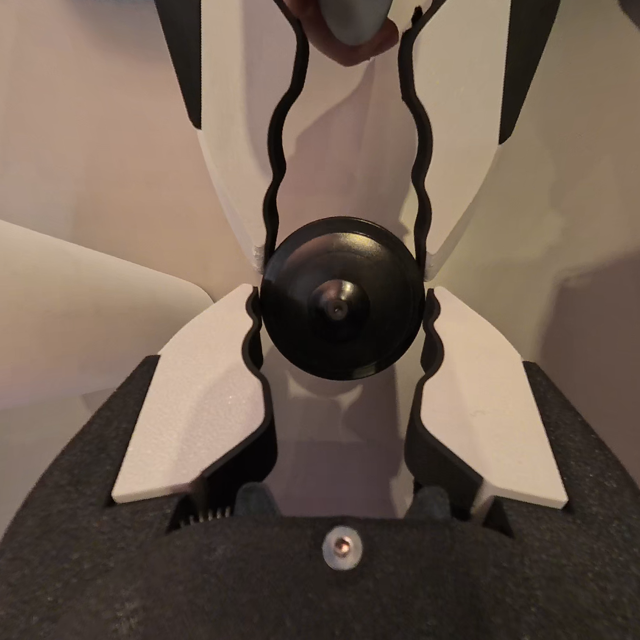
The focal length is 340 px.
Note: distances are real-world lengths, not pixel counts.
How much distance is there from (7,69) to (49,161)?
0.295ft

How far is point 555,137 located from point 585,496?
289mm

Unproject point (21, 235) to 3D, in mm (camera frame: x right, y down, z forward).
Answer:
(-104, -30, 129)

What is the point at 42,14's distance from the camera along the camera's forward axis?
0.984ft

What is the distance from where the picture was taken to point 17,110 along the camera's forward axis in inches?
11.75

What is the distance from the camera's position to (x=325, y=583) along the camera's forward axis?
0.155 feet

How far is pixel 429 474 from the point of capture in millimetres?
72

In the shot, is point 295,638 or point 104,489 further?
point 104,489

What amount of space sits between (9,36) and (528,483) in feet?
1.535

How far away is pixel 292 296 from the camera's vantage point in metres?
0.128

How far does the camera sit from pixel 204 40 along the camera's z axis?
9.5 cm

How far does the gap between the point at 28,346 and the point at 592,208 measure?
1.107ft

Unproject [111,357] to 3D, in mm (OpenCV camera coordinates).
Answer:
(-90, 16, 160)

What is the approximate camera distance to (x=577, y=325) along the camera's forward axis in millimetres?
238

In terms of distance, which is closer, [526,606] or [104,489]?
[526,606]

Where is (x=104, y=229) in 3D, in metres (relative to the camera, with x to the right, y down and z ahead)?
(-0.168, -0.072, 0.285)

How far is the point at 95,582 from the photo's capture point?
2.08 inches

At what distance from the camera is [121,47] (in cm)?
29.0

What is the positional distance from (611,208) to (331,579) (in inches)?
12.37

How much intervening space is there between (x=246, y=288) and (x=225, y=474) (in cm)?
7.0
